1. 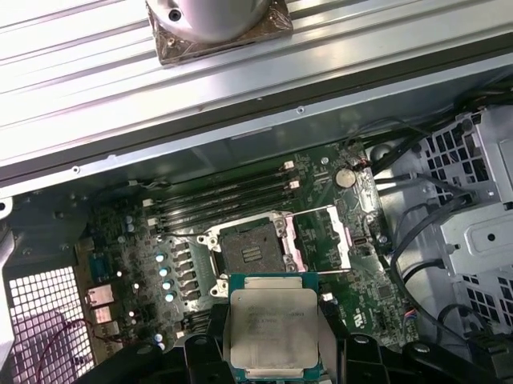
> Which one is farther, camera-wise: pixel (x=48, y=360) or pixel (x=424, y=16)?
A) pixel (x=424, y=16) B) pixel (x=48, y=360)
A
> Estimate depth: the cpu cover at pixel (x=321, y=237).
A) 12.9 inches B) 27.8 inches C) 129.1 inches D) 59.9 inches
A
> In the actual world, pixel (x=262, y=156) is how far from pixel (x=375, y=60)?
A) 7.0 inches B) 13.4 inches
A
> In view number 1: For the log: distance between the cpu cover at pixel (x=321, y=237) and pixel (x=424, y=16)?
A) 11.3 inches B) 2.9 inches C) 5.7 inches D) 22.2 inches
A
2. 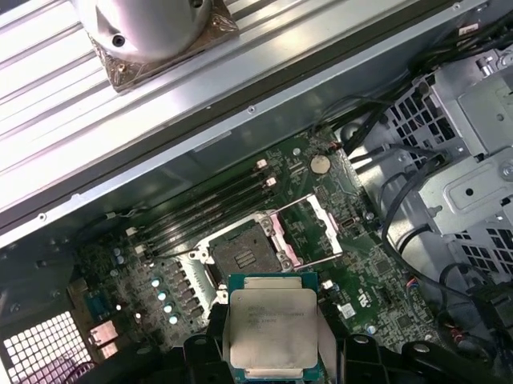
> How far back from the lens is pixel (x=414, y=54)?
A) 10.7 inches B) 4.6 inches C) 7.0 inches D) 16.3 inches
A
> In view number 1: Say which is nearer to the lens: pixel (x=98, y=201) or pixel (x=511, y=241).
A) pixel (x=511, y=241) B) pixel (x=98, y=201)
A
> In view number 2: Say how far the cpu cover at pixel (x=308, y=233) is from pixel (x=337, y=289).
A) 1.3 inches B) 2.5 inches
B
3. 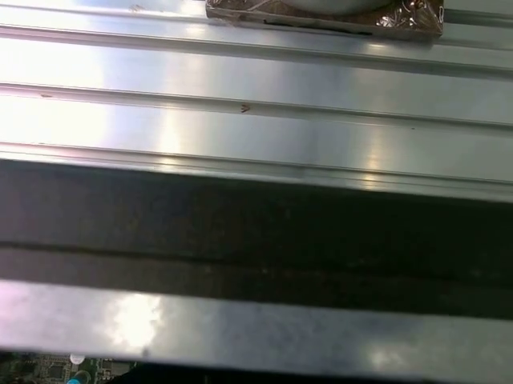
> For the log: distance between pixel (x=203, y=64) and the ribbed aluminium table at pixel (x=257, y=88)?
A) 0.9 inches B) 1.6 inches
B
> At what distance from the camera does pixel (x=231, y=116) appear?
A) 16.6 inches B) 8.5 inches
B
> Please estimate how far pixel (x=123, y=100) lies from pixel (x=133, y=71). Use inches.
0.8 inches.
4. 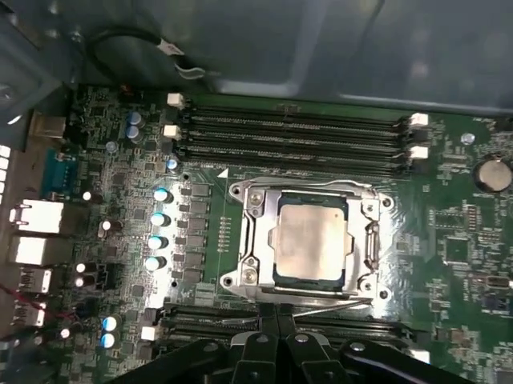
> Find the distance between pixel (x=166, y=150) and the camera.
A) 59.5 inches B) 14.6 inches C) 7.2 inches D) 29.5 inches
C
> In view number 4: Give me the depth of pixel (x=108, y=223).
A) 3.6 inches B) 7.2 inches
B
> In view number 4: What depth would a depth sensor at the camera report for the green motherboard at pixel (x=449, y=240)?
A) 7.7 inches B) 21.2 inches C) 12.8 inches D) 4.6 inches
A
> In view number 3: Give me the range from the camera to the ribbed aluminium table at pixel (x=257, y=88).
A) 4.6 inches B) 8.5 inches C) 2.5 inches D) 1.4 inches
B
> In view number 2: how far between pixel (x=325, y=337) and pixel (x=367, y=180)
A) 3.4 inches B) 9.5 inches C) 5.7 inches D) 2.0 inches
B
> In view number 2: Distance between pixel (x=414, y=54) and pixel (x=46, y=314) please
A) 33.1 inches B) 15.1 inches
B
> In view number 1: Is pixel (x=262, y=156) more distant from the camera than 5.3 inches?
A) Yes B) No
A
